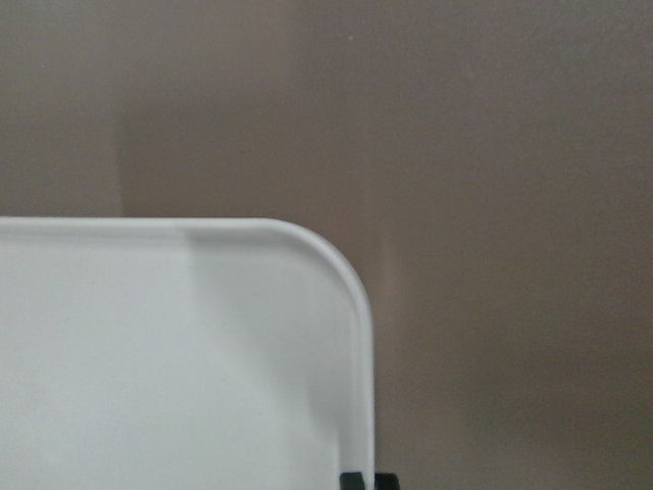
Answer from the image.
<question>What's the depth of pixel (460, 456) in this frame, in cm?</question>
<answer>The z-distance from the camera to pixel (460, 456) is 24.5 cm.</answer>
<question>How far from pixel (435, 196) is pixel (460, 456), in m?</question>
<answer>The straight-line distance between pixel (460, 456) and pixel (435, 196) is 0.135 m.</answer>
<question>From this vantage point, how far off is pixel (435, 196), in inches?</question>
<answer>The range from the camera to pixel (435, 196) is 9.0 in.</answer>
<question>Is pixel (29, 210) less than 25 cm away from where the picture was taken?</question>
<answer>No.</answer>
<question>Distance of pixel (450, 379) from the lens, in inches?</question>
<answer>Seen from the camera, pixel (450, 379) lies at a depth of 9.4 in.</answer>
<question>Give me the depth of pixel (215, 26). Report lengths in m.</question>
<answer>The distance from the camera to pixel (215, 26) is 0.257 m.</answer>
